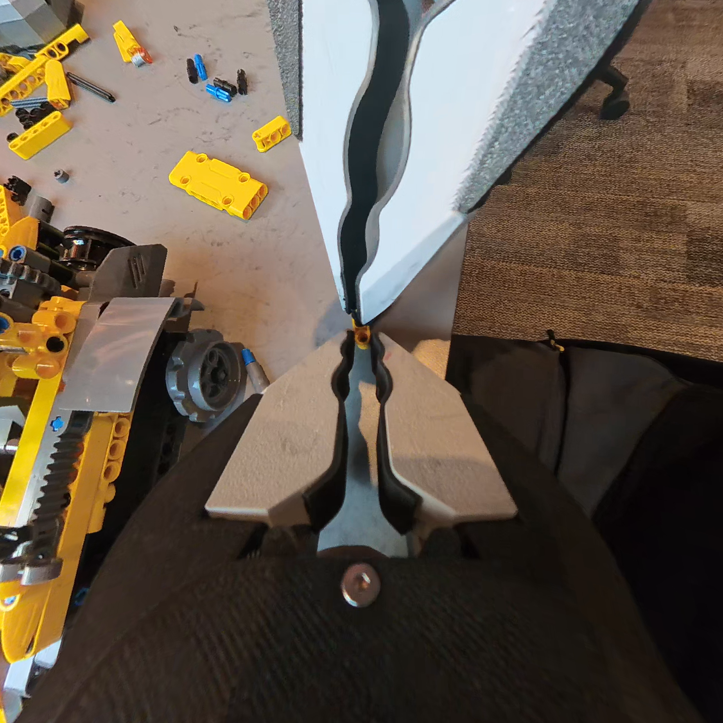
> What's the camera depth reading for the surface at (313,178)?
10.9 cm.
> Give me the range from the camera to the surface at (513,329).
83.3 cm.
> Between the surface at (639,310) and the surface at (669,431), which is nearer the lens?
The surface at (669,431).
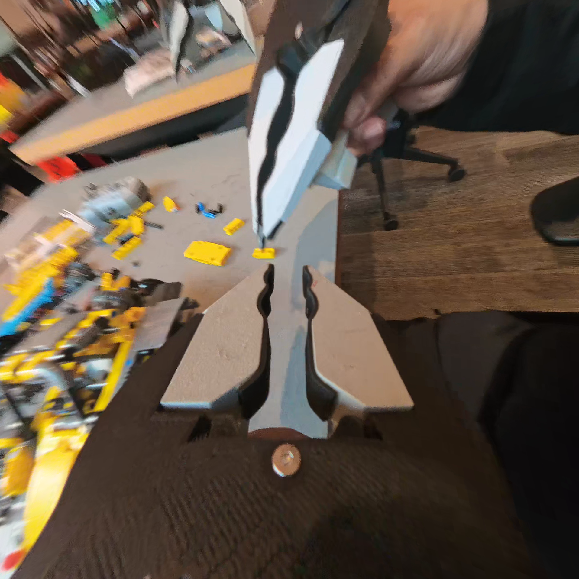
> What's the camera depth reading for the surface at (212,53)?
46.9 cm.
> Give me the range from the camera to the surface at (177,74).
43.0 cm.
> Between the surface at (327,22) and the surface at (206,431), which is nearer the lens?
The surface at (206,431).
